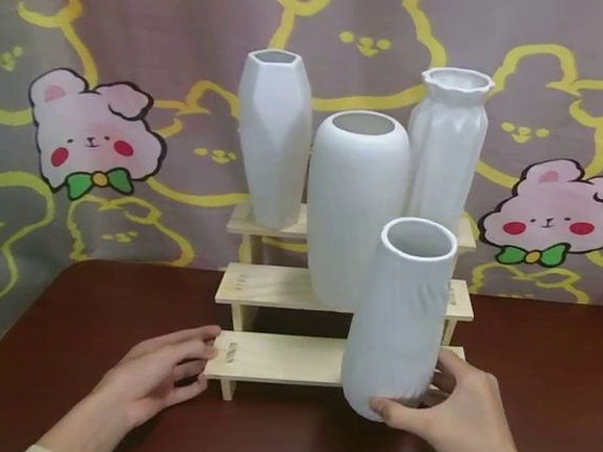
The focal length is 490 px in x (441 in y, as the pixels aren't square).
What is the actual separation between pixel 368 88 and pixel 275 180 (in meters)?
0.16

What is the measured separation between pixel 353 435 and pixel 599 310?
454 mm

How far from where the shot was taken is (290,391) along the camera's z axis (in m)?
0.60

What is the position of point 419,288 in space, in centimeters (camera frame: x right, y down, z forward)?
(8.9, 5.2, 36.2)

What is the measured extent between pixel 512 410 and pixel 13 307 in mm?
632

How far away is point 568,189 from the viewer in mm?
570

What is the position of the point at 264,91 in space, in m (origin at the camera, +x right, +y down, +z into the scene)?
(-0.034, -0.140, 0.467)

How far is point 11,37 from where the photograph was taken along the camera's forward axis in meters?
0.56

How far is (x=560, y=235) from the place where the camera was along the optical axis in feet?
2.03

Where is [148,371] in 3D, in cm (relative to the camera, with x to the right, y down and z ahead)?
(-15.0, 16.0, 51.2)

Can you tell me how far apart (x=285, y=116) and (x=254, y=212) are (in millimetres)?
148

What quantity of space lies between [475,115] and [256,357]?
380mm

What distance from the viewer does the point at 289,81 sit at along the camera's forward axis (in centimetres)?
46.1

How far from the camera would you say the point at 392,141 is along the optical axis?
0.42 metres

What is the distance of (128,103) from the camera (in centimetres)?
62.2

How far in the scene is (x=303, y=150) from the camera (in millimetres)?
518

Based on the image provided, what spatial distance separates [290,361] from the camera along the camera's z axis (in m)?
0.58
